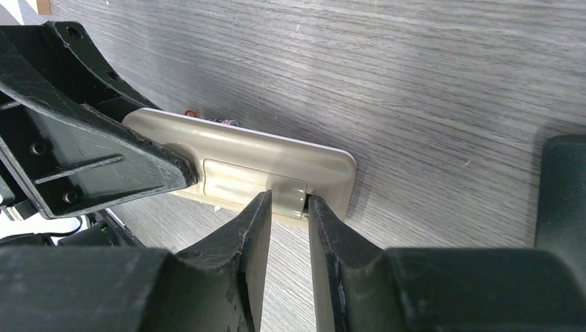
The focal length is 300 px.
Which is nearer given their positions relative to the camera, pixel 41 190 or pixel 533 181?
pixel 533 181

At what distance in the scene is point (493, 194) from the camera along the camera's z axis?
122 millimetres

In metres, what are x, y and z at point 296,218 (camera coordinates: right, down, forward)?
(0.001, 0.027, 0.156)

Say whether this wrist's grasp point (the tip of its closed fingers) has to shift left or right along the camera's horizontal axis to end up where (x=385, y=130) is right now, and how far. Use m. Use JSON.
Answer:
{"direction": "right", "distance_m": 0.046}

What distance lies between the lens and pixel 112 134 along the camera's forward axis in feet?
0.483

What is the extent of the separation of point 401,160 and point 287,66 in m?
0.081

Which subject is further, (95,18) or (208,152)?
(95,18)

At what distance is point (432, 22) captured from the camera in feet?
0.386

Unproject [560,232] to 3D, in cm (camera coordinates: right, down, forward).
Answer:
(9.3, 2.3, 10.3)

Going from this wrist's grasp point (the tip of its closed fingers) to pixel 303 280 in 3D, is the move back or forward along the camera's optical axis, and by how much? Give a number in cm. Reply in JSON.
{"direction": "forward", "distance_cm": 6.4}

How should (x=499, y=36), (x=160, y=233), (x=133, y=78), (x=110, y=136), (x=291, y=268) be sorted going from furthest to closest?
(x=160, y=233), (x=133, y=78), (x=291, y=268), (x=110, y=136), (x=499, y=36)

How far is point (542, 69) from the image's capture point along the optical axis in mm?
102

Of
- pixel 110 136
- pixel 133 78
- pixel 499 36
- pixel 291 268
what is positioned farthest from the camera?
pixel 133 78

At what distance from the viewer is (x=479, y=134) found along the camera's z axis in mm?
119

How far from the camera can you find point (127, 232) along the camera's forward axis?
419 mm

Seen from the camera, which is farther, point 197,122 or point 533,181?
point 197,122

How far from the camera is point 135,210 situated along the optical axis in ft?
1.245

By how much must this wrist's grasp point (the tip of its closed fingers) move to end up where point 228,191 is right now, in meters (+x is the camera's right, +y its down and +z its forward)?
(-0.033, -0.003, 0.011)

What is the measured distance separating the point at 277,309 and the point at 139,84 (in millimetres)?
235

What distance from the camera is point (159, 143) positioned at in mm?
161

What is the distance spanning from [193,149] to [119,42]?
0.198 metres

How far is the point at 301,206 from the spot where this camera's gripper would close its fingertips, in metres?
0.008

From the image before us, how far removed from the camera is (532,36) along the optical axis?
0.101 m

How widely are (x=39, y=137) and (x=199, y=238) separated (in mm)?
169

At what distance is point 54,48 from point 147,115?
7.3cm

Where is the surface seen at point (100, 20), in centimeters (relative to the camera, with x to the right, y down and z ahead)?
(-19.1, -14.4, 29.1)

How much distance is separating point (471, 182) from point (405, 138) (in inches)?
1.31
